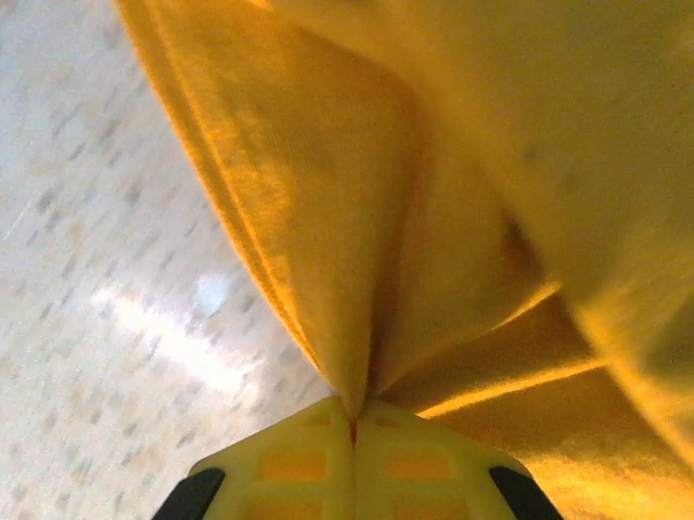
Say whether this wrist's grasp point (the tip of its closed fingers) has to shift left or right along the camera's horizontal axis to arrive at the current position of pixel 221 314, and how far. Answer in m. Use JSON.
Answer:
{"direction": "left", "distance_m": 0.028}

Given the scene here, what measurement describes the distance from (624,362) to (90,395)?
0.115m

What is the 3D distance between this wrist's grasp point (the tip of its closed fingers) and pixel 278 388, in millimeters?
18

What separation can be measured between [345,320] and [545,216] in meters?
0.042

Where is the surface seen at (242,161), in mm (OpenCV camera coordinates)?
(-20, -20, 81)

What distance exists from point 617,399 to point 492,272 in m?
0.037

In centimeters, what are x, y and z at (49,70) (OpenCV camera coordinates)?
(-5.8, -3.8, 8.2)

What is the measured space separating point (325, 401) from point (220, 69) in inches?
2.67

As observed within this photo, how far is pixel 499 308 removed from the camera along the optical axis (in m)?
0.082

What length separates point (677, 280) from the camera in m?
0.076

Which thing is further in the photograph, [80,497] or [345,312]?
[80,497]

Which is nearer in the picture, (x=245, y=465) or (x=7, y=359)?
(x=245, y=465)

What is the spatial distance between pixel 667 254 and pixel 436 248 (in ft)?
0.134

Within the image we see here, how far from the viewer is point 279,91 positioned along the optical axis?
7.8 cm

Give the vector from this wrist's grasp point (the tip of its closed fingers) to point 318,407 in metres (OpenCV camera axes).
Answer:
(-0.007, -0.006, -0.008)

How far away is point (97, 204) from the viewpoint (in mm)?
87

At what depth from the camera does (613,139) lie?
0.072 m

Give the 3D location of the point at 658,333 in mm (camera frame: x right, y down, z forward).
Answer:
(58, 13, 79)

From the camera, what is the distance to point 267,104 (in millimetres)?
79

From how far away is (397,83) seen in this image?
0.077 m

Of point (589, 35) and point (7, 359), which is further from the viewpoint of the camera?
point (7, 359)

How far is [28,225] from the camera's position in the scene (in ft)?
0.294

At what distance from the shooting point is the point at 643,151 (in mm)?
72

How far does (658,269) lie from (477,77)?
0.047m

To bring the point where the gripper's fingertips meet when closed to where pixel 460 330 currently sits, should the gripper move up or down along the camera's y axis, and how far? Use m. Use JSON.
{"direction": "up", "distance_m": 0.022}
